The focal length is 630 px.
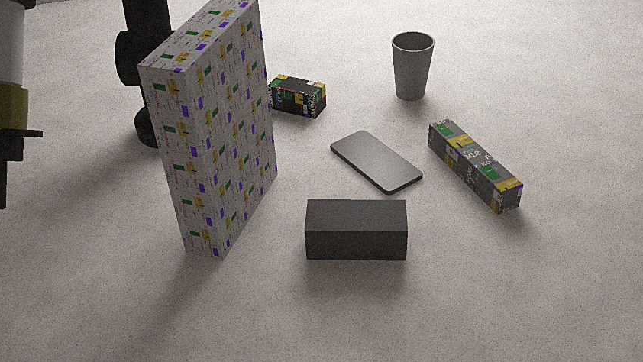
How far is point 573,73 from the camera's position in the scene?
3.911 feet

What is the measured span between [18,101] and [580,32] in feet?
3.728

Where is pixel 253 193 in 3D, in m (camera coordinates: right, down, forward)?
(-0.099, 0.018, 0.914)

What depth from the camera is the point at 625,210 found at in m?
0.902

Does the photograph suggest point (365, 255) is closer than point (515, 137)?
Yes

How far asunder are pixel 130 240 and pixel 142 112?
0.280 meters

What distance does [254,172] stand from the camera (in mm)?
905

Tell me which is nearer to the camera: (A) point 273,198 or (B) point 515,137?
(A) point 273,198

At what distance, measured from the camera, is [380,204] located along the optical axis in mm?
852

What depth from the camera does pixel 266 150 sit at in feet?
3.052

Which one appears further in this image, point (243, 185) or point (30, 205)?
point (30, 205)

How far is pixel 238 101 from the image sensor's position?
2.659ft

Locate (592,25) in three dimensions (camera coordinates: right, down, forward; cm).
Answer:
(57.9, -33.2, 133.7)

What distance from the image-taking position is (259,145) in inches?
35.53

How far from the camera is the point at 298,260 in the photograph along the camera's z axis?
854 mm

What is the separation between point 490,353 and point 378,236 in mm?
198

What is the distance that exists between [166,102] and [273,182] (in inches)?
12.05

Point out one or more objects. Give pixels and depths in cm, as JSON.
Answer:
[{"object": "cup", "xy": [411, 63], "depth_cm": 108.4}, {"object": "block", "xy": [356, 230], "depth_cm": 81.6}, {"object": "box", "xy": [213, 121], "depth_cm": 75.5}]
